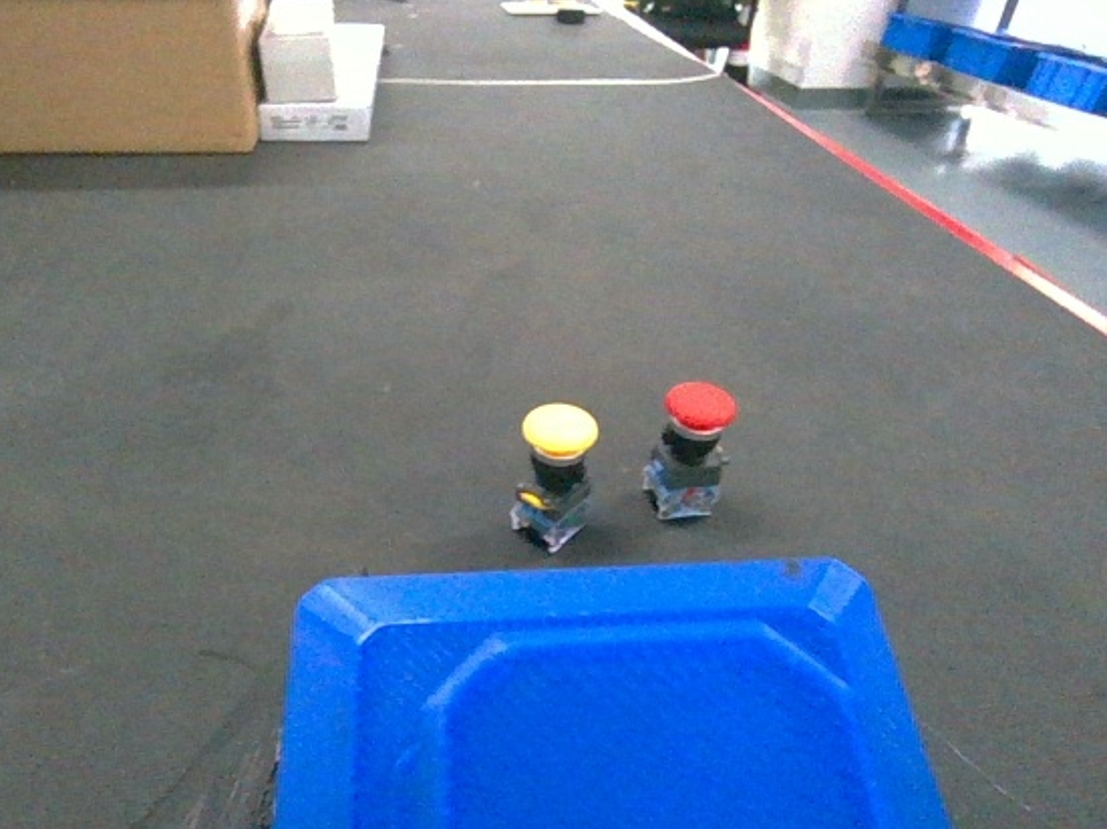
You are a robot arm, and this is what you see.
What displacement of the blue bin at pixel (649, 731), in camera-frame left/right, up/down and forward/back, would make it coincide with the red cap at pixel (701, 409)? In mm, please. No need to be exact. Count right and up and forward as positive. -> [+107, +37, +379]
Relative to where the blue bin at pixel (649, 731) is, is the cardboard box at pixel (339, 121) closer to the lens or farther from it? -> farther
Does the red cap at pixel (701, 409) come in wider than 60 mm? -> No
